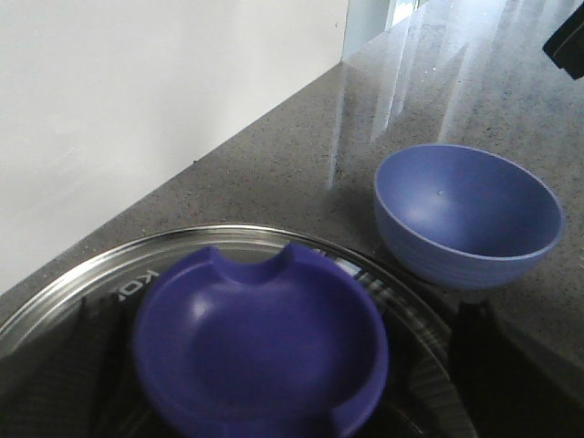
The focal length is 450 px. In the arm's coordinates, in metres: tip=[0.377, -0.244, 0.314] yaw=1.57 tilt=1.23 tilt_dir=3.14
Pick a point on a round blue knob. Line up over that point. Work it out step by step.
Round blue knob: at (260, 347)
Spot straight below the gripper: (290, 331)
Gap right in the picture ≈ -0.007 m
Gap up in the picture ≈ -0.004 m
Picture right, in the arm's axes = (cos(yaw), sin(yaw)) = (cos(1.57), sin(1.57)) = (0.001, 1.000)
Picture up, in the arm's axes = (-sin(yaw), cos(yaw)) = (-1.000, 0.001)
Move = gap right · picture right + gap up · picture up = -0.007 · (0.001, 1.000) + (-0.004) · (-1.000, 0.001) = (0.004, -0.007) m
Target = tip + move = (0.377, -0.244) + (0.004, -0.007) = (0.381, -0.251) m
Distance to move = √(0.004² + (-0.007)²) = 0.008 m
Lined up before the move (within 0.02 m)? 0.008 < 0.02, so yes
